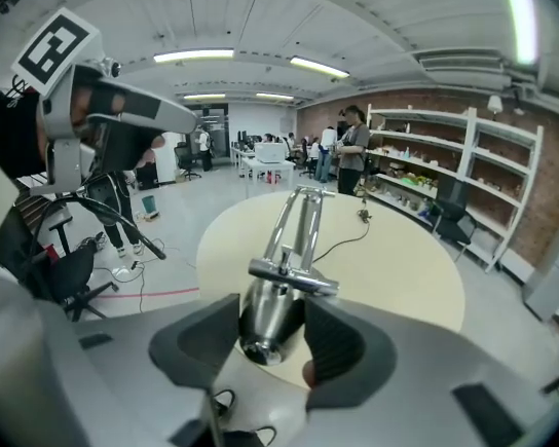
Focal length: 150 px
From where the camera stands, is pixel 191,215 or pixel 138,186 closer?

pixel 191,215

From pixel 191,215, how far is pixel 138,186 in feet? Just the number.

8.6

Checking: how far is pixel 379,176 from my camera right now in feet? Just the number.

8.8

What distance is pixel 268,101 from the camera at in feet? Just the number.

14.6

Does the gap between the lens and pixel 369,116 exceed 19 ft? Reply YES or NO.

NO.

What's the camera depth reading for pixel 288,82 in feet? Just the number.

11.3

